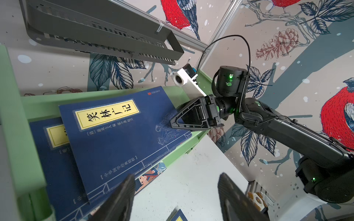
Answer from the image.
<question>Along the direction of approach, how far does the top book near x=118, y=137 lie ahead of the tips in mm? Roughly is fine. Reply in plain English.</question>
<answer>99 millimetres along the approach axis.</answer>
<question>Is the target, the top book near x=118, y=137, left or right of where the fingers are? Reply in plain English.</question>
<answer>I'd say left.</answer>
